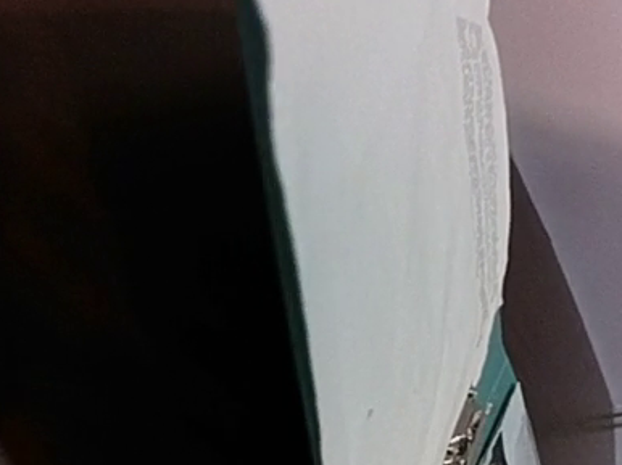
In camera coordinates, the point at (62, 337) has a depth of 11.8 cm.
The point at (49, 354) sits 11.4 cm from the camera.
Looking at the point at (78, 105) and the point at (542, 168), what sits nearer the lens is the point at (78, 105).
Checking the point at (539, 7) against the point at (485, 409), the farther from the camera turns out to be the point at (539, 7).
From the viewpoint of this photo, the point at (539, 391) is 42.2 cm away.
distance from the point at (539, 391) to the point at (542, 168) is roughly 26.2 cm
